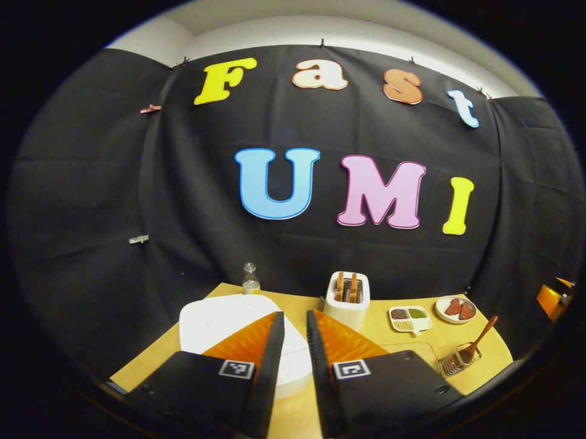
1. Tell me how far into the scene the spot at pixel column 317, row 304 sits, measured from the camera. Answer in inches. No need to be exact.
I'd say 27in.
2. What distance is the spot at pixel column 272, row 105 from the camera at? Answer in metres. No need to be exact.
About 0.66m.
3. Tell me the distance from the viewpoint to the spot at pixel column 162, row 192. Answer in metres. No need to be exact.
0.75m from the camera.
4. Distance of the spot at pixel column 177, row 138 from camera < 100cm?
Yes
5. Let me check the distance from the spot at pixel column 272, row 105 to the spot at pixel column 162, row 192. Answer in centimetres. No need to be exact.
Somewhere around 65cm.
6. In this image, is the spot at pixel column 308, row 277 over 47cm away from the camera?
Yes
